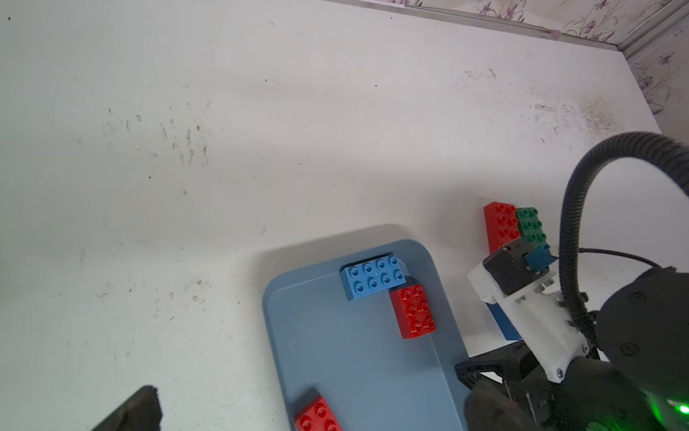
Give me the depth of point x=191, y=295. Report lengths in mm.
292 millimetres.
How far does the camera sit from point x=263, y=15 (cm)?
44.4 centimetres.
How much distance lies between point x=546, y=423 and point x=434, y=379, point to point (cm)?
12.1 centimetres.
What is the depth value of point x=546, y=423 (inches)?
9.2 inches.
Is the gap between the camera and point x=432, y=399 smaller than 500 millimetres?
Yes.
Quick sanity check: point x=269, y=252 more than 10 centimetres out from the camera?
Yes.
